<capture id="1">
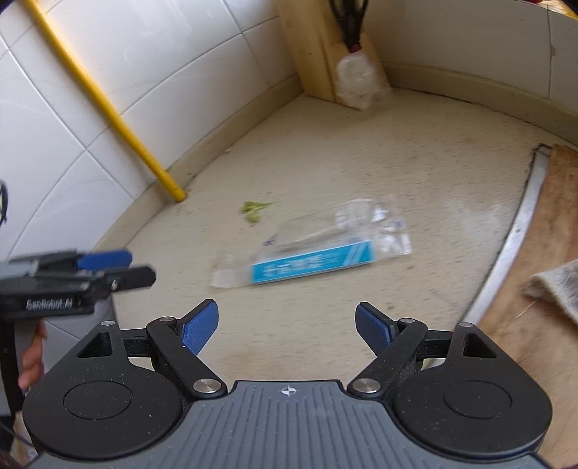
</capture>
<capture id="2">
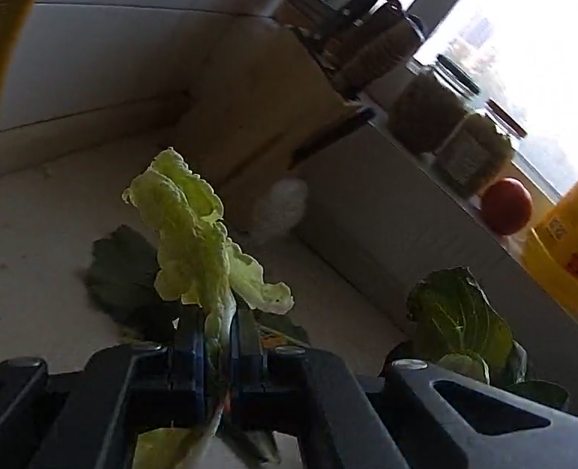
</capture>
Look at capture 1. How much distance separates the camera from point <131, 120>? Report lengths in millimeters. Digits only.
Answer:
336
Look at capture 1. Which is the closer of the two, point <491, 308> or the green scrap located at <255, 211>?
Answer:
point <491, 308>
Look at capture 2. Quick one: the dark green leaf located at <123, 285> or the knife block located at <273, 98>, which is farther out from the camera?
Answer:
knife block
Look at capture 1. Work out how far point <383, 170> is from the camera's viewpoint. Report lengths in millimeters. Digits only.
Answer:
275
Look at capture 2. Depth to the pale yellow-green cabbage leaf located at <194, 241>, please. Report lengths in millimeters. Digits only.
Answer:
126
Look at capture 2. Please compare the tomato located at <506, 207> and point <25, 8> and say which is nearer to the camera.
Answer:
point <25, 8>
